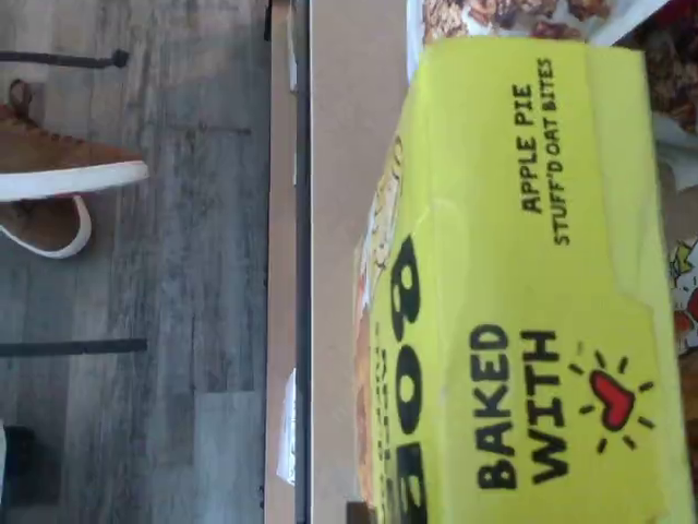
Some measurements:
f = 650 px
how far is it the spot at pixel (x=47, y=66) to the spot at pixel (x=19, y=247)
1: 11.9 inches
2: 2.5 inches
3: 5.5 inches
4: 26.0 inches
1: 11.9 inches
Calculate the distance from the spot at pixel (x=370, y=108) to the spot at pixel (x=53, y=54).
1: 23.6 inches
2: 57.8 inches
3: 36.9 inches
3: 36.9 inches
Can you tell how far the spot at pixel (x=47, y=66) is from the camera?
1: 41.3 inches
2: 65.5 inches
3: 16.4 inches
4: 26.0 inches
1: 41.3 inches
